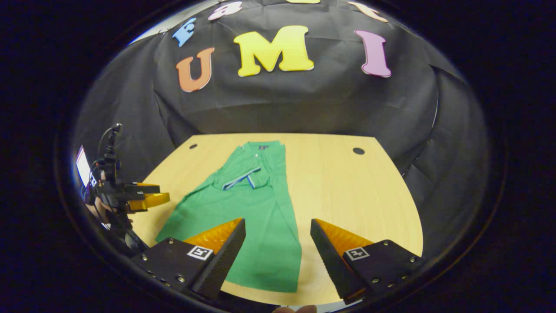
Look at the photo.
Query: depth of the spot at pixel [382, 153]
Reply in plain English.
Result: That's 45.9 cm.
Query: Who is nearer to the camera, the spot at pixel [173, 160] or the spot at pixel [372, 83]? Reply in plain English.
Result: The spot at pixel [372, 83] is the nearer one.
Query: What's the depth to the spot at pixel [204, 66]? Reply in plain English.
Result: Estimated at 48.4 cm.
